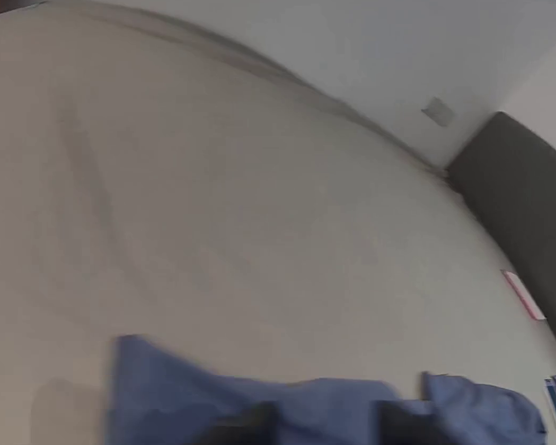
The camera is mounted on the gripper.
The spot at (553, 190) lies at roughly 34 in from the camera.
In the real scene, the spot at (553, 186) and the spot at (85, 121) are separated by 57 in, point to point.
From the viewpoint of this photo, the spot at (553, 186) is 35 in away.
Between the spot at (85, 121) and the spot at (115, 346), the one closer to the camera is the spot at (115, 346).
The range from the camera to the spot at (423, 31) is 43 in.
